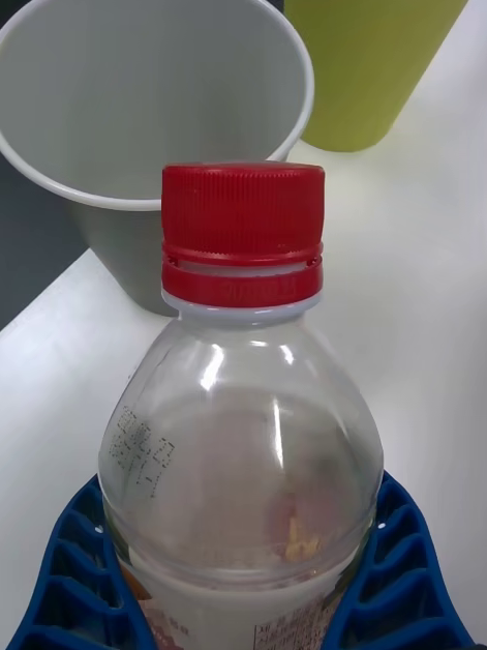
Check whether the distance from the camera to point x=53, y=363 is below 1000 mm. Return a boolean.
true
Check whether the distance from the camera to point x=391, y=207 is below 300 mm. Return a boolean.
false
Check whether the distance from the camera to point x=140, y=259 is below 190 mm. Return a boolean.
false
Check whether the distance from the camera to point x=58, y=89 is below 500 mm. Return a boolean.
true
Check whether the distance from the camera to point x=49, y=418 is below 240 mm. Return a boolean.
false
